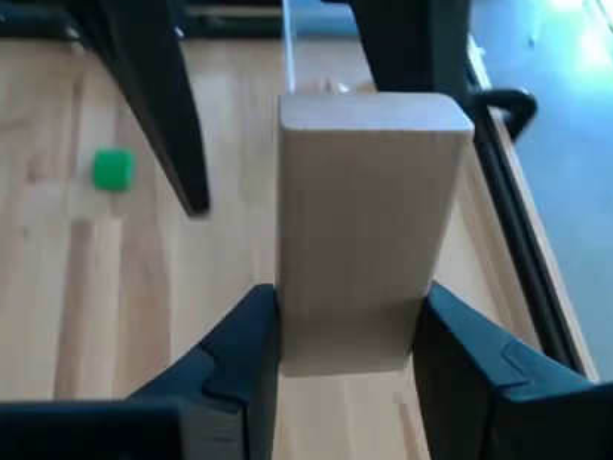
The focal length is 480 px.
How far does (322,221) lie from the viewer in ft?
0.266

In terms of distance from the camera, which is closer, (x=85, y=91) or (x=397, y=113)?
(x=397, y=113)

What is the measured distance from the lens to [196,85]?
513 mm

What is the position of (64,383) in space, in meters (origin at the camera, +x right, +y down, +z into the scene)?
(-0.187, 0.118, 0.367)

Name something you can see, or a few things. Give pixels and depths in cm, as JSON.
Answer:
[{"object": "plain tan block", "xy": [371, 207], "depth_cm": 8.0}]

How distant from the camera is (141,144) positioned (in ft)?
1.543

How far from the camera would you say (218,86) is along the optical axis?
0.516 meters

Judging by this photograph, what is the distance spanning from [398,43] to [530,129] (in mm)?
1813

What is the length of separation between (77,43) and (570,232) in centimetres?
152.5

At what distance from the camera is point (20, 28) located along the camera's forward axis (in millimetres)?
496

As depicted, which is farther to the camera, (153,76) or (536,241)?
(536,241)

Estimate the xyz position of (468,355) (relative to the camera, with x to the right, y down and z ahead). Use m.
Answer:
(0.024, 0.019, 0.073)

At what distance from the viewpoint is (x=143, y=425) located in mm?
37

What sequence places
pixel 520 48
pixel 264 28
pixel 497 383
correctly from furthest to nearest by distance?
pixel 520 48 → pixel 264 28 → pixel 497 383

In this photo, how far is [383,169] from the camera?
0.249 feet

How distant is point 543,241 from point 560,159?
1404 mm

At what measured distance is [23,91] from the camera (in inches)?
18.85

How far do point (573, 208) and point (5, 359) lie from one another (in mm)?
1669
